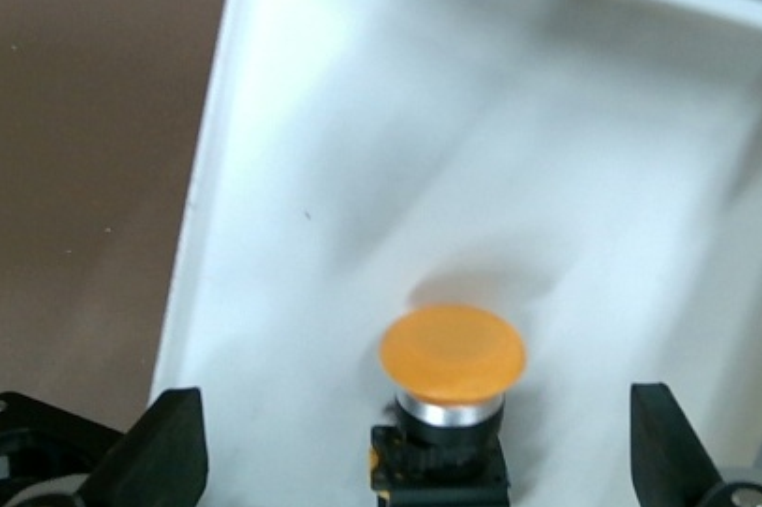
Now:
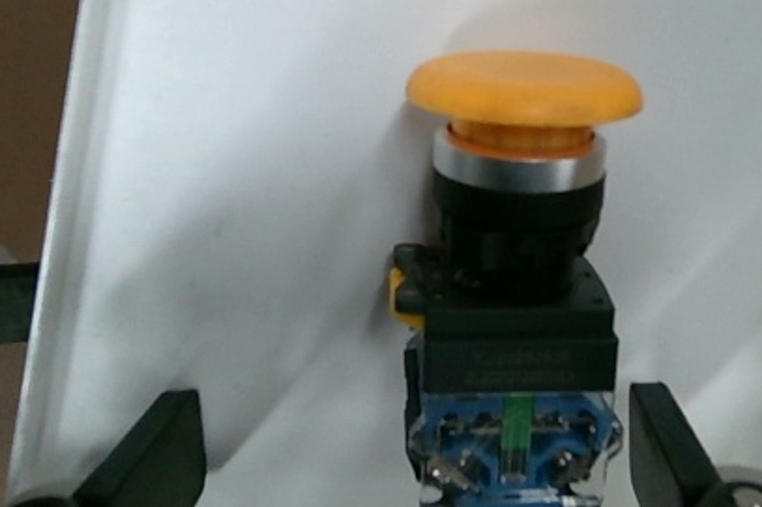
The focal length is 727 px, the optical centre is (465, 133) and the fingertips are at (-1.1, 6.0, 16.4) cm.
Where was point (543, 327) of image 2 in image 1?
[463, 500]
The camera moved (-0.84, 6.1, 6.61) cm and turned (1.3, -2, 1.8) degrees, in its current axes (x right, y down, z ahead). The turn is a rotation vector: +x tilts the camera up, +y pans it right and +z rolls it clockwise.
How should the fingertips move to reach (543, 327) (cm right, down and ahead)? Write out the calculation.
Match in image 1: (463, 500)
Lens distortion: small
Corrected for the turn = (463, 500) rotated by (-1.3, 2, -1.8) degrees = (500, 521)
Parallax in y = 521 - 327 = 194 px
Pixels from centre = 521 - 133 = 388 px
Depth = (focal length * move down - pixels from centre * move ahead) / parallax = (727 * 6.1 - 388 * 6.61) / 194 = (4434.7 - 2564.68) / 194 = 1870.02 / 194 = 9.6 cm
Right of the camera = (x - centre x) * depth / focal length = (543 - 465) * 9.6 / 727 = 1.0 cm
Down from the camera = (y - centre y) * depth / focal length = (327 - 133) * 9.6 / 727 = 2.6 cm
Offset = (right, down, depth) - fingertips = (1.0, 2.6, 9.6) - (-1.1, 6.0, 16.4) = (2.1, -3.4, -6.8) cm
Would the fingertips close on that exact spot? no
